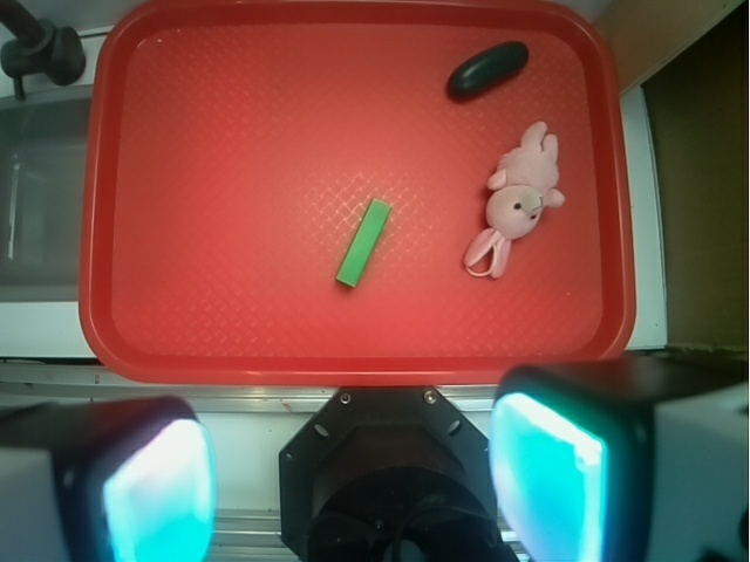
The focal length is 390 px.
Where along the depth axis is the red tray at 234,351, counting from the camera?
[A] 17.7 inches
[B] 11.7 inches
B
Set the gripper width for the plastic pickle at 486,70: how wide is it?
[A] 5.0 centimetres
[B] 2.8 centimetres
B
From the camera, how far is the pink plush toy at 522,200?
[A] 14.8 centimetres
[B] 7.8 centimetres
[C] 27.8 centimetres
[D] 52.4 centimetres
C
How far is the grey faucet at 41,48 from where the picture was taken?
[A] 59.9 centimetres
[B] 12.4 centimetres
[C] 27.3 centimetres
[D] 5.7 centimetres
C
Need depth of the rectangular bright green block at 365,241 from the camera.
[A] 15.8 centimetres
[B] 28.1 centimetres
B
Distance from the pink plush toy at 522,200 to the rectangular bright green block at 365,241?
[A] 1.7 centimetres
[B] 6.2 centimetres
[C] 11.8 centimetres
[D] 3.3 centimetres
C
